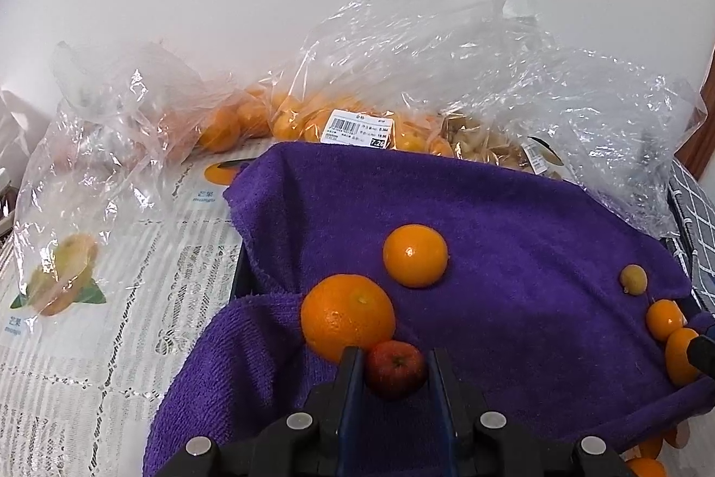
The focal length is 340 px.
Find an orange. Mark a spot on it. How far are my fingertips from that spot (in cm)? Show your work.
Where the fingertips would meet: pixel (394, 359), depth ≈ 13.1 cm
Orange: pixel (346, 310), depth ≈ 12.9 cm
Forward = object depth − fingertip depth = 12.9 − 13.1 = -0.2 cm
Right of the fingertips ≈ -1.9 cm
Down from the fingertips ≈ -2.0 cm
Total distance = √(forward² + right² + down²) = √((-0.2)² + (-1.9)² + (-2.0)²) = 2.8 cm
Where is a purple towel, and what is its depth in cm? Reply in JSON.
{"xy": [531, 312], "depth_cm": 19.1}
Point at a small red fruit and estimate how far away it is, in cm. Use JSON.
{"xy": [395, 369], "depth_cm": 10.9}
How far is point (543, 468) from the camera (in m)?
0.062
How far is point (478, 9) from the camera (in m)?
0.225
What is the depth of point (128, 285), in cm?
14.6
